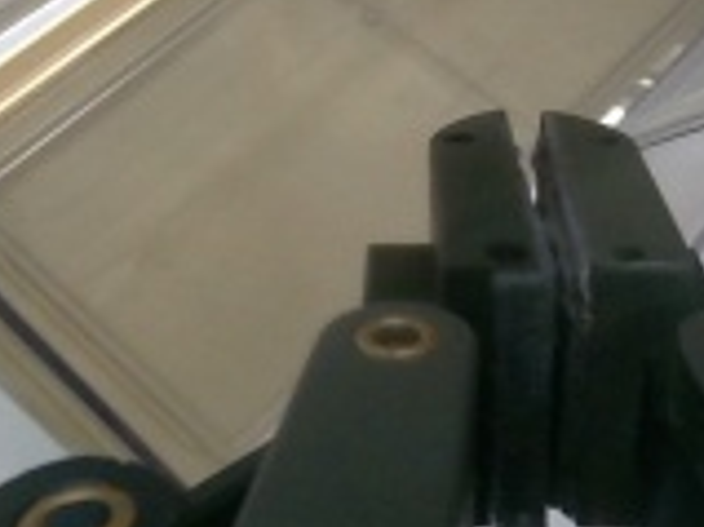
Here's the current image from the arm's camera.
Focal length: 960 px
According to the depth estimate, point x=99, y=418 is 0.218 m from the camera.
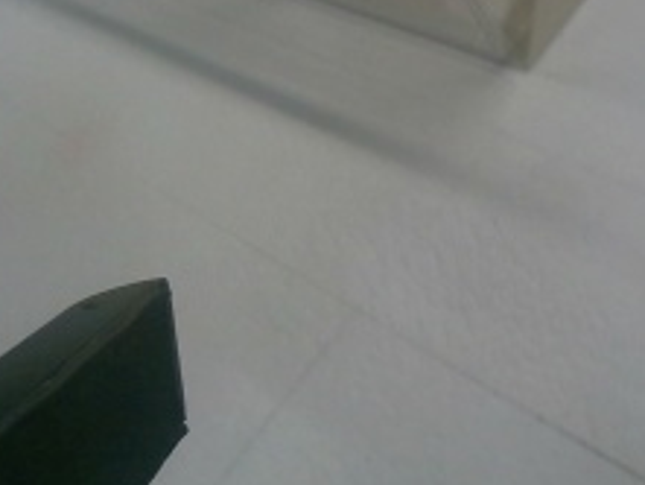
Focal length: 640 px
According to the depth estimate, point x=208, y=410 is 0.206 m from the camera.
